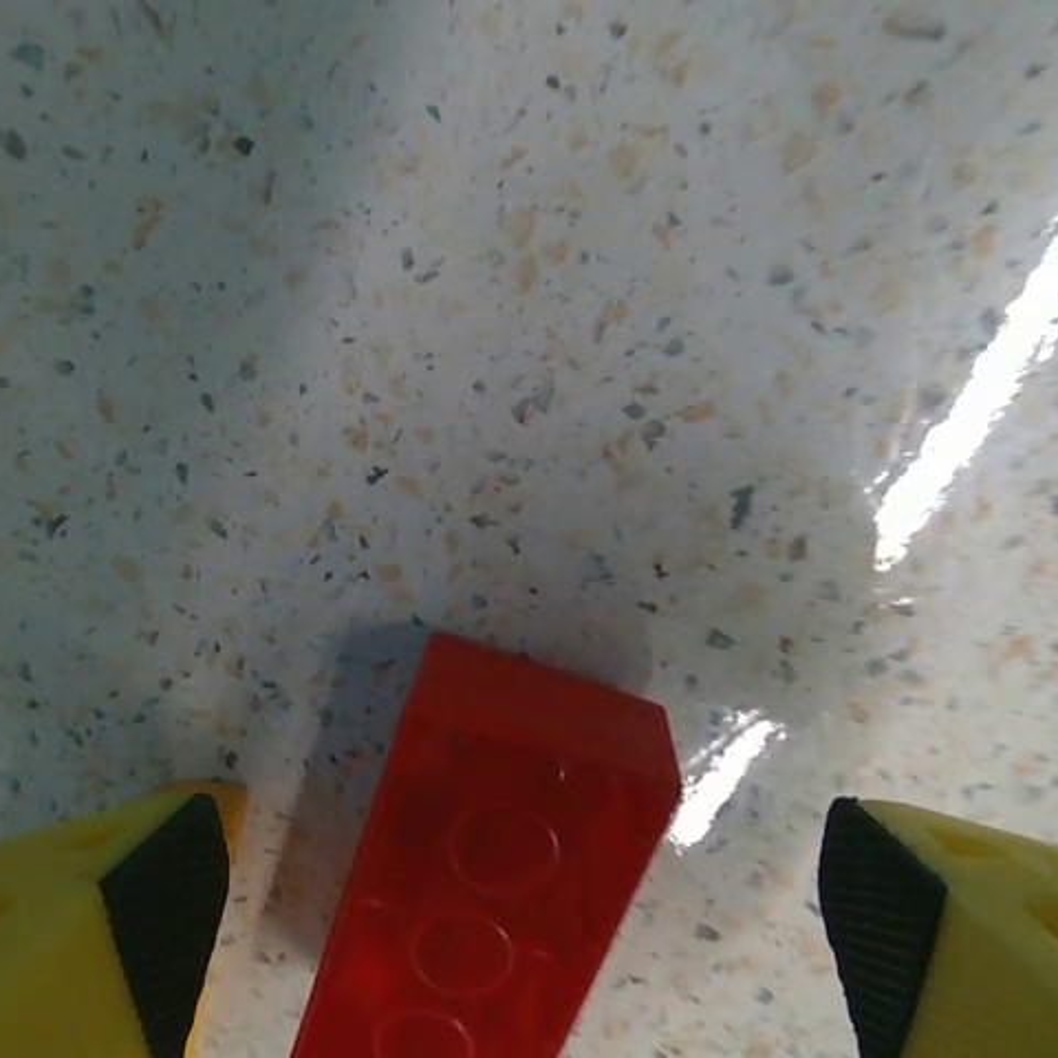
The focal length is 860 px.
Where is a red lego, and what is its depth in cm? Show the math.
Position in the image: (527, 787)
Opposite edges: (360, 842), (615, 927)
Apparent size = sqrt((615 - 360)^2 + (927 - 842)^2) = 269 px
Actual size ≈ 3.1 cm
Depth = focal length * actual size / apparent size = 860 * 3.1 / 269 = 9.9 cm
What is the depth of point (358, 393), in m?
0.10
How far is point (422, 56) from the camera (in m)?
0.09
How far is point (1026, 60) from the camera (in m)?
0.09
